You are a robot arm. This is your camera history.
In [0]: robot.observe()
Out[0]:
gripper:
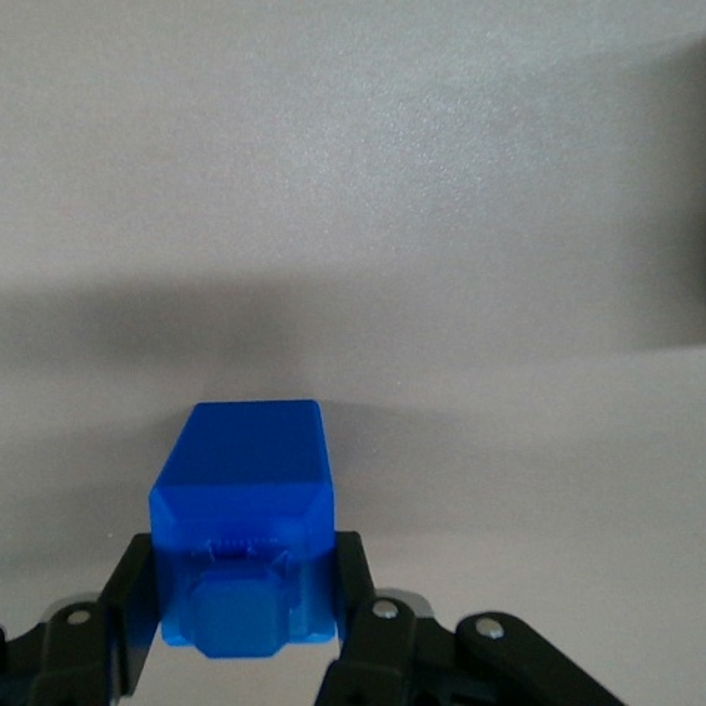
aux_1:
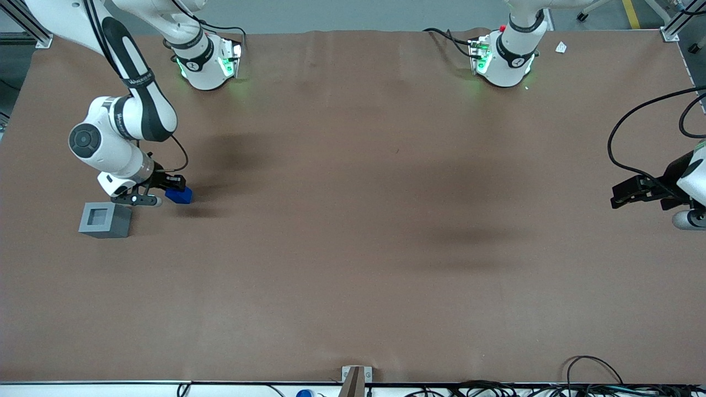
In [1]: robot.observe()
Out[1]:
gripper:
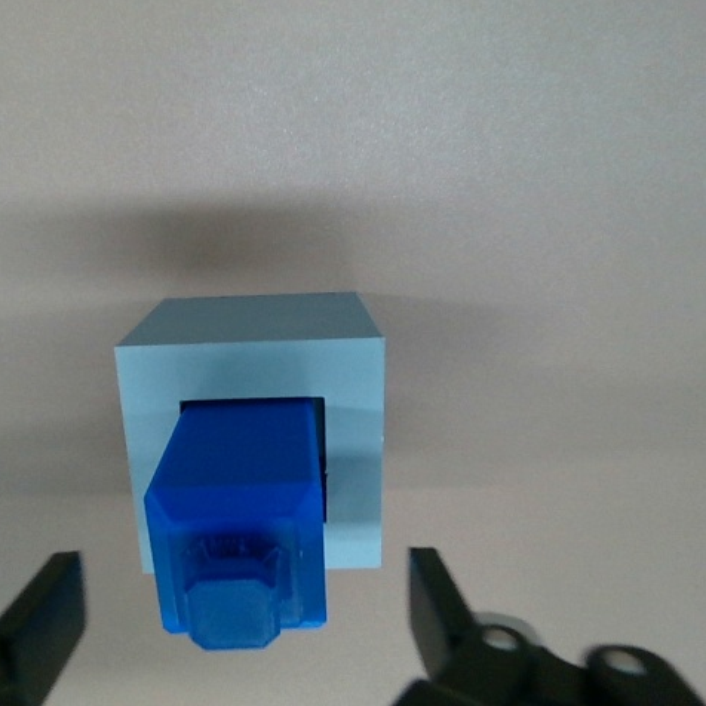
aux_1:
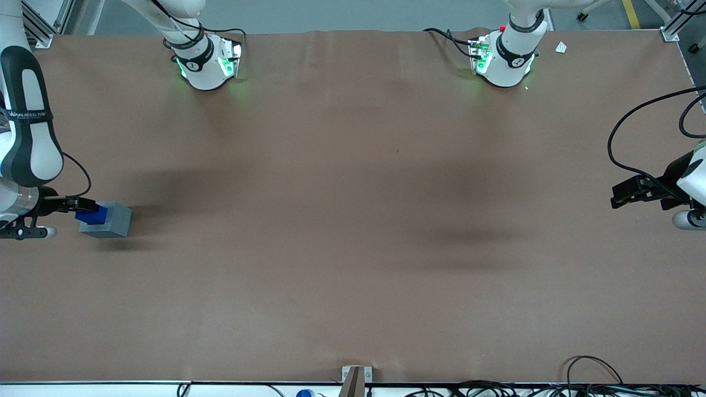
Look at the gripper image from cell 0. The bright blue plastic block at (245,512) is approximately 45 millimetres in width.
